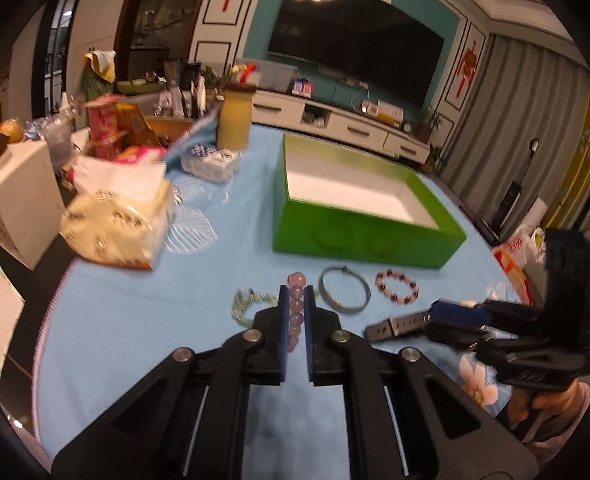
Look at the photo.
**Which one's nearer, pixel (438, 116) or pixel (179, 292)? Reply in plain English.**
Of pixel (438, 116) and pixel (179, 292), the camera is closer to pixel (179, 292).

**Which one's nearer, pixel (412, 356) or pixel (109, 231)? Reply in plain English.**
Of pixel (412, 356) and pixel (109, 231), the camera is closer to pixel (412, 356).

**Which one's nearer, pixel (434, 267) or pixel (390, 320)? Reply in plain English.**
Of pixel (434, 267) and pixel (390, 320), the camera is closer to pixel (390, 320).

